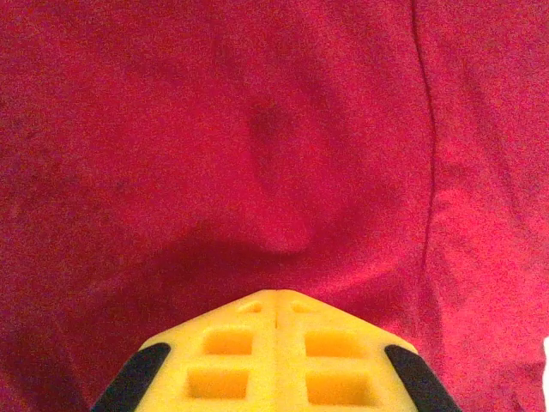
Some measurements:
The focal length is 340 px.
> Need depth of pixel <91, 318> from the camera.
About 8.4 centimetres
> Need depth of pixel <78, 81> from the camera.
About 7.3 centimetres
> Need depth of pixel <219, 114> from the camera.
About 8.6 centimetres
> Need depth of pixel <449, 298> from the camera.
About 13.6 centimetres
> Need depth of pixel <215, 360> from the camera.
About 6.0 centimetres
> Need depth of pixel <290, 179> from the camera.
About 10.0 centimetres
